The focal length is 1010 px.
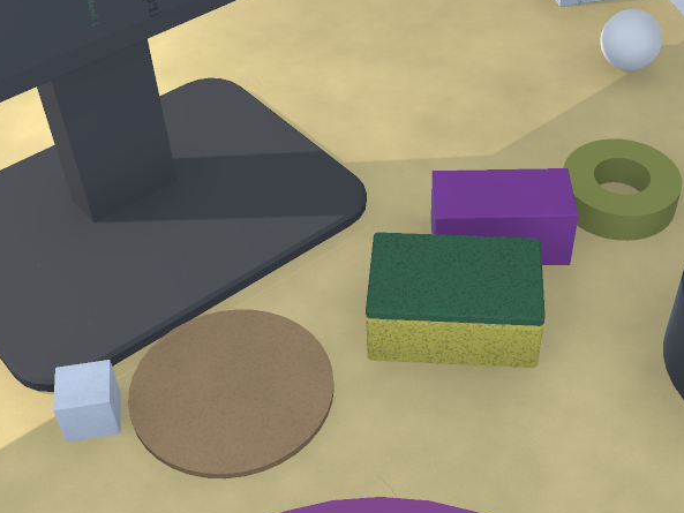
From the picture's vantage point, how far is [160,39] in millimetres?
719

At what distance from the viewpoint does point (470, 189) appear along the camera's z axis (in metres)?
0.54

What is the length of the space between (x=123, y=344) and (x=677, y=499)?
275mm

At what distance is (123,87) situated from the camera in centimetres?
53.5

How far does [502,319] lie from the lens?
475 mm

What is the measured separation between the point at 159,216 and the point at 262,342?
11.0 centimetres

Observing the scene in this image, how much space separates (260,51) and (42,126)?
155 millimetres

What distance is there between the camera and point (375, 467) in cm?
46.5

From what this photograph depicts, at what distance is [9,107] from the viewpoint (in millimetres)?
669

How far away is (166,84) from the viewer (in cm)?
68.1

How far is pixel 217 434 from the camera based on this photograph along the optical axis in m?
0.48

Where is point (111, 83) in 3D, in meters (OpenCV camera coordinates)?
(-0.119, -0.090, 0.529)

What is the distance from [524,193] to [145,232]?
20.9 cm

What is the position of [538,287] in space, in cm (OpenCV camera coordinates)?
(9.5, 1.5, 48.6)

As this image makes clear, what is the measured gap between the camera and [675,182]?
564 mm

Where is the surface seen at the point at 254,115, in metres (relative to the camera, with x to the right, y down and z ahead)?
(-0.055, -0.088, 0.637)
